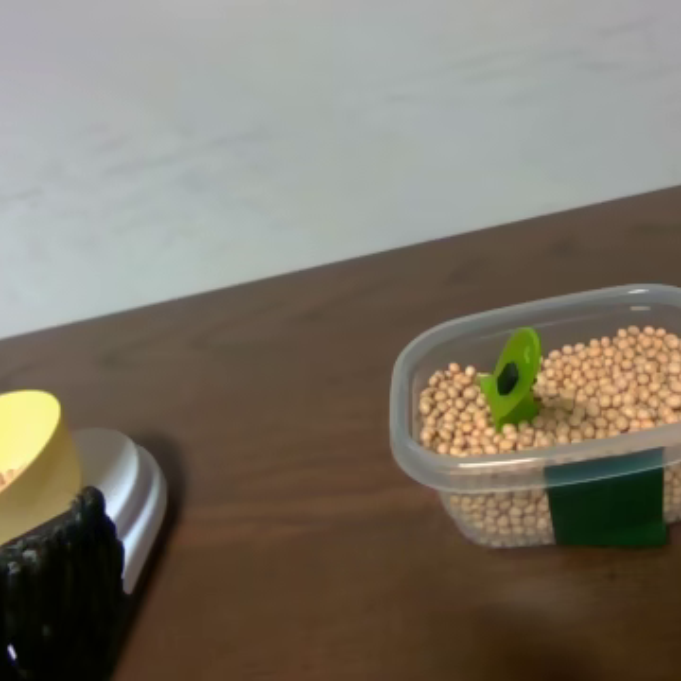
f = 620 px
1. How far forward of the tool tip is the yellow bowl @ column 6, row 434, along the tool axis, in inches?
Close to 9.0 in.
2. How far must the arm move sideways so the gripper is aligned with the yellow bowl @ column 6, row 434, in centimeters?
24.1 cm left to line up with the yellow bowl @ column 6, row 434.
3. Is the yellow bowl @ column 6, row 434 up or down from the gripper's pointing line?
To aim directly at the yellow bowl @ column 6, row 434, the end effector must shift, in its own frame, down.
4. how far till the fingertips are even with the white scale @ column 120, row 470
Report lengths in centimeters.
21.5 cm along the approach axis.
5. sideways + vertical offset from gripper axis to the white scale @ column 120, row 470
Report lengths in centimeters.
Aligning the claw with the white scale @ column 120, row 470 in the end effector's frame takes 17.1 cm left and 14.5 cm down.
